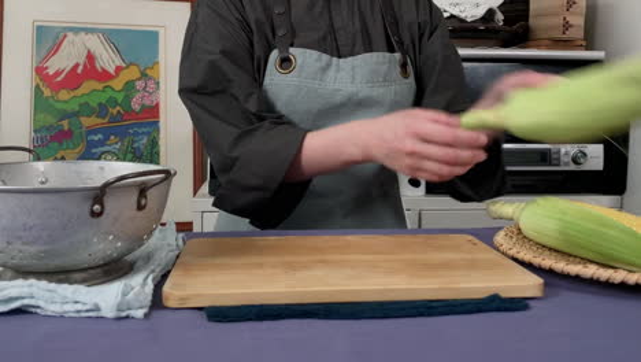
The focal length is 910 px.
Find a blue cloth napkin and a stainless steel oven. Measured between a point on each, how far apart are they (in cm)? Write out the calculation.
Blue cloth napkin: at (363, 309), depth ≈ 88.7 cm
Stainless steel oven: at (543, 157), depth ≈ 170.7 cm
Offset in the image plane ≈ 41.1 cm
Depth offset = 170.7 − 88.7 = 82.0 cm
Straight-line distance = √(offset in the image plane² + depth offset²) = √(41.1² + 82.0²) = 91.7 cm
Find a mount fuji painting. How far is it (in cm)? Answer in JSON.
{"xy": [96, 93], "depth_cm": 181.2}
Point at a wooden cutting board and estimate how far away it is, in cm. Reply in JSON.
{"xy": [341, 270], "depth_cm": 95.6}
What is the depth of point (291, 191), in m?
1.13
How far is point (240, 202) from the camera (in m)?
1.11
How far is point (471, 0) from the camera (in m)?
1.71
